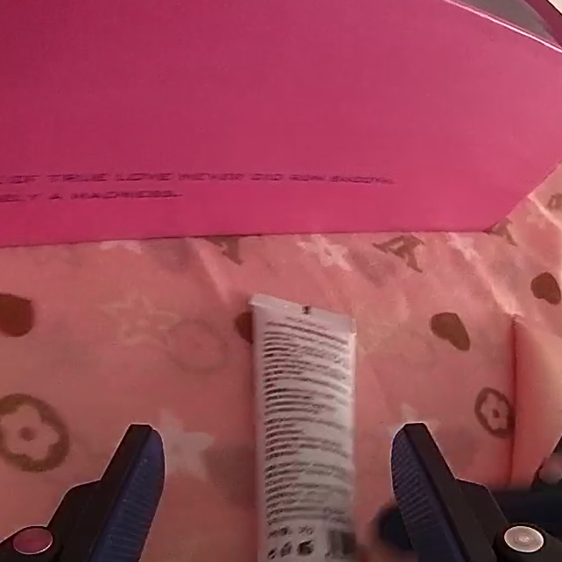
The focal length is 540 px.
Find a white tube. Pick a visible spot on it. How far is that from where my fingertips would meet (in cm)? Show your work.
Where the fingertips would meet: at (278, 436), depth ≈ 13.1 cm
White tube: at (305, 445), depth ≈ 13.6 cm
Forward = object depth - fingertip depth = 13.6 - 13.1 = 0.5 cm
Right of the fingertips ≈ 0.7 cm
Down from the fingertips ≈ 0.4 cm
Total distance = √(forward² + right² + down²) = √(0.5² + 0.7² + 0.4²) = 0.9 cm
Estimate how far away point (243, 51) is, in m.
0.122
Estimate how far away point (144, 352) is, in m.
0.150
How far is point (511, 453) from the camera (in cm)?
17.7
